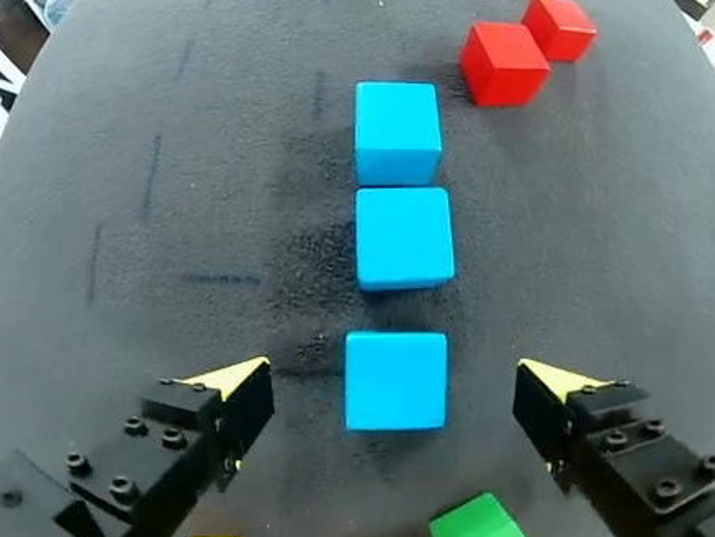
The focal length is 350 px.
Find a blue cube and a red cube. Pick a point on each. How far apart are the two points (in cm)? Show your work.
Blue cube: at (396, 115), depth ≈ 12.0 cm
Red cube: at (504, 66), depth ≈ 13.1 cm
Offset across the image ≈ 5.6 cm
Depth offset = 13.1 − 12.0 = 1.1 cm
Straight-line distance = √(offset across the image² + depth offset²) = √(5.6² + 1.1²) = 5.7 cm
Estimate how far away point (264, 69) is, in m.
0.16
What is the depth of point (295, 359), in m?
0.13
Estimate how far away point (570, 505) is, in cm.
11.4
